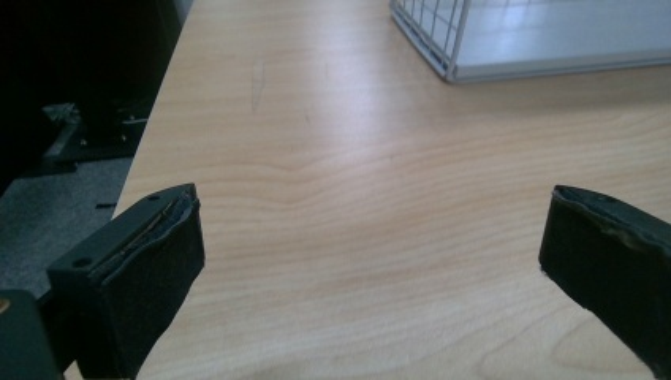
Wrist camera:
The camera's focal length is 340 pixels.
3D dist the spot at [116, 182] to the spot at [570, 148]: 130 cm.
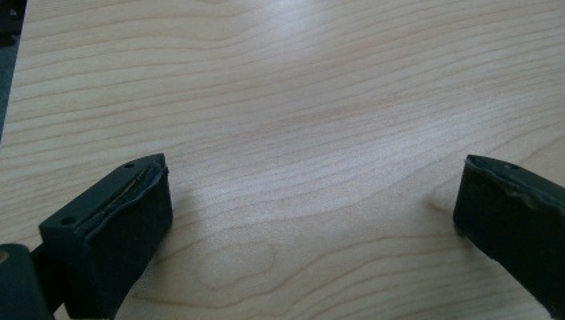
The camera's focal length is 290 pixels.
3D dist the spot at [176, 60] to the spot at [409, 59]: 11 cm.
